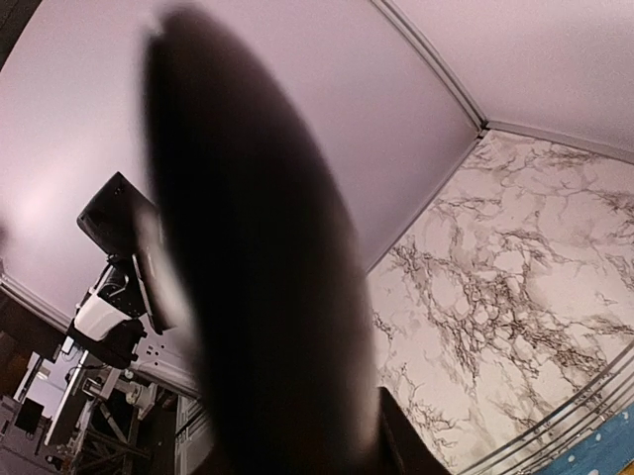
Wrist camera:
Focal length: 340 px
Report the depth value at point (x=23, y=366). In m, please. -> About 3.359 metres.
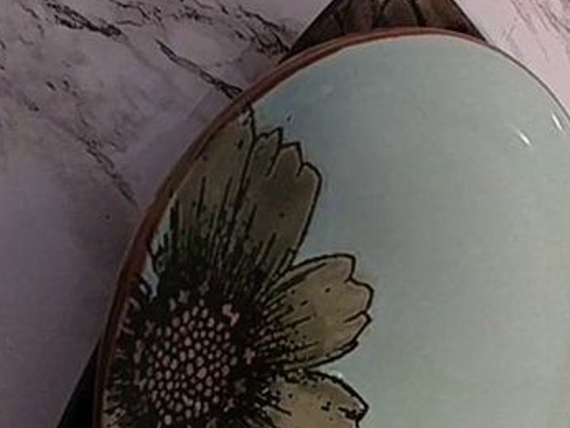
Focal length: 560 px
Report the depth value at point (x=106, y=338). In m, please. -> About 0.088 metres.
